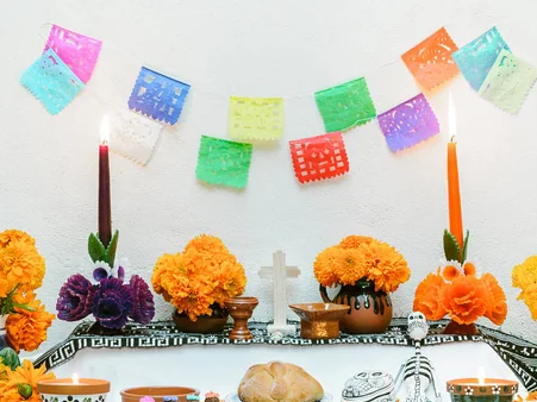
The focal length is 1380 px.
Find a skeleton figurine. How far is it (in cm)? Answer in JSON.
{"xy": [418, 376], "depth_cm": 219.1}
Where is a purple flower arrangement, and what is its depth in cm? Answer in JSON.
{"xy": [106, 299], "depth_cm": 248.7}
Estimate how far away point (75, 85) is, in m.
2.78
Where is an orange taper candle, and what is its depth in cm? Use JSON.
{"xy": [454, 180], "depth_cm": 259.6}
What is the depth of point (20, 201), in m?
2.78
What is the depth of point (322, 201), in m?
2.79
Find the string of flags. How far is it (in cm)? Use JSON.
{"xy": [267, 114], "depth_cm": 279.3}
